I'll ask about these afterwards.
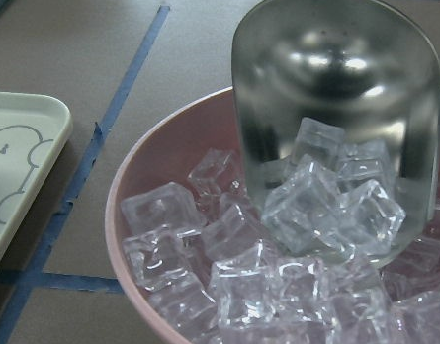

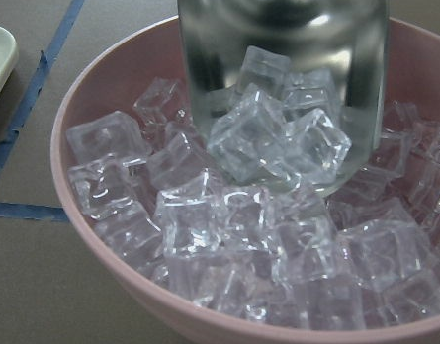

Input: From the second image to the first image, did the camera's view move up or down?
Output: up
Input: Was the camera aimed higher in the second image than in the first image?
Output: no
